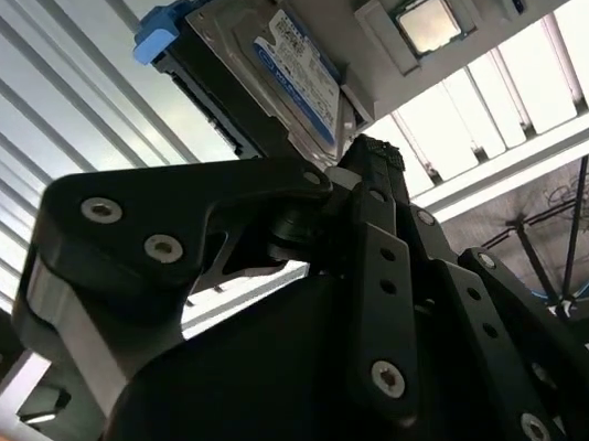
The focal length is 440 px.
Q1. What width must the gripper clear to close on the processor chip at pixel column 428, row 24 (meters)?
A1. 0.031m.

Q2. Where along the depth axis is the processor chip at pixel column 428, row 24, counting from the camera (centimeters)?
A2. 27.7cm.

